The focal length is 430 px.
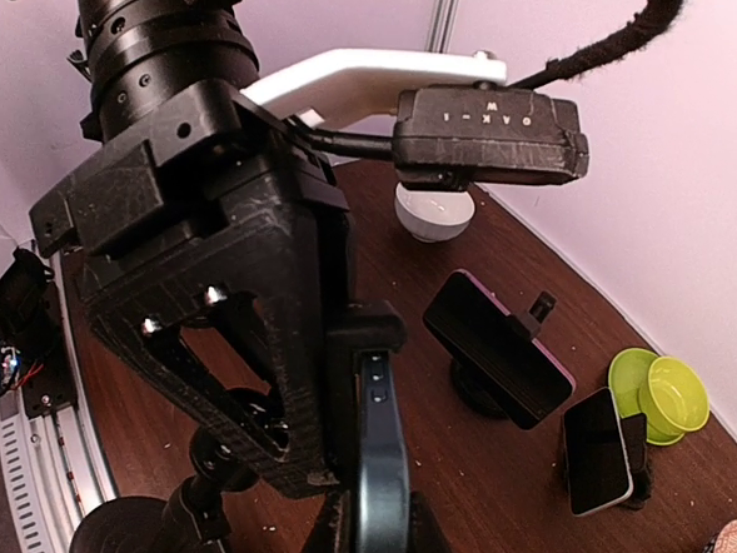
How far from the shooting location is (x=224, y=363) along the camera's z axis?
45.3 centimetres

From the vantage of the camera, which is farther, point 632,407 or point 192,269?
point 632,407

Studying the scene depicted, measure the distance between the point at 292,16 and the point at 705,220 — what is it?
671mm

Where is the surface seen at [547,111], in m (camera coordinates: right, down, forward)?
(0.045, -0.042, 0.095)

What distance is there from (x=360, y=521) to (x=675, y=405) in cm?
59.8

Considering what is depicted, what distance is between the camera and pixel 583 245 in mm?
644

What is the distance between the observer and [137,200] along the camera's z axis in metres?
0.076

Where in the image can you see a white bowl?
[432,209]

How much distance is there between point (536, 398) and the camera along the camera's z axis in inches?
12.76

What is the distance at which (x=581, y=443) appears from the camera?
0.403 metres

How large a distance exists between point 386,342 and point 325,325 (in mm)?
16

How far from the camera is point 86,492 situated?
12.72 inches

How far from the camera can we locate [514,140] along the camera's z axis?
96 mm

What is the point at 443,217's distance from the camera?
2.051ft

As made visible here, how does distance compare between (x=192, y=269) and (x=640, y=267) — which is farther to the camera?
(x=640, y=267)

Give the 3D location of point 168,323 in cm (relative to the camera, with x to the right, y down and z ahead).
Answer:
(-4.7, 1.1, 9.3)

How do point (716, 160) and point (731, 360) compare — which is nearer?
point (716, 160)

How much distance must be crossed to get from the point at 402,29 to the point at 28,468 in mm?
861
